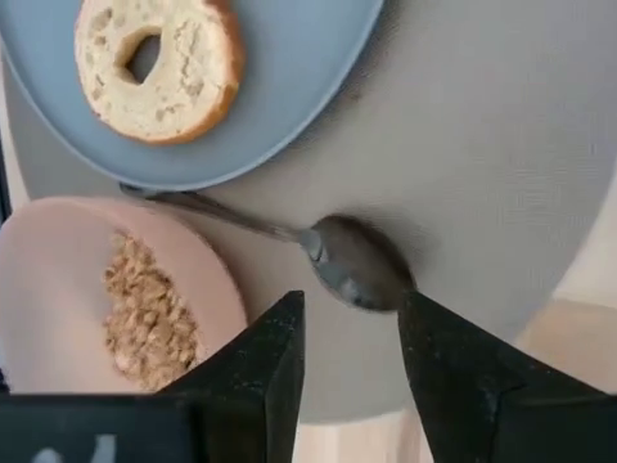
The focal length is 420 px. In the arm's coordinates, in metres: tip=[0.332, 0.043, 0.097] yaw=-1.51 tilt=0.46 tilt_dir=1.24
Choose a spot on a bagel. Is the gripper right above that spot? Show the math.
Bagel: at (163, 109)
Spot straight below the gripper: (425, 239)
Offset right in the picture ≈ -0.129 m
Offset up in the picture ≈ 0.061 m
Picture right, in the arm's axes = (cos(yaw), sin(yaw)) = (cos(-1.51), sin(-1.51)) = (0.061, -0.998)
Picture up, in the arm's axes = (-sin(yaw), cos(yaw)) = (0.998, 0.061)
Move = offset right × picture right + offset up × picture up = -0.129 × (0.061, -0.998) + 0.061 × (0.998, 0.061) = (0.053, 0.132) m
New position = tip + move = (0.332, 0.043) + (0.053, 0.132) = (0.385, 0.175) m
Length of the move = √(0.053² + 0.132²) = 0.142 m
Lined up (within 0.02 m)? 0.142 ≥ 0.02, so no
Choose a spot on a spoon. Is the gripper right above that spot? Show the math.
Spoon: at (359, 263)
Spot straight below the gripper: (425, 239)
Offset right in the picture ≈ -0.026 m
Offset up in the picture ≈ -0.010 m
Picture right, in the arm's axes = (cos(yaw), sin(yaw)) = (cos(-1.51), sin(-1.51)) = (0.061, -0.998)
Picture up, in the arm's axes = (-sin(yaw), cos(yaw)) = (0.998, 0.061)
Move = offset right × picture right + offset up × picture up = -0.026 × (0.061, -0.998) + (-0.010) × (0.998, 0.061) = (-0.012, 0.025) m
New position = tip + move = (0.332, 0.043) + (-0.012, 0.025) = (0.320, 0.068) m
Length of the move = √((-0.012)² + 0.025²) = 0.028 m
Lined up (within 0.02 m)? 0.028 ≥ 0.02, so no
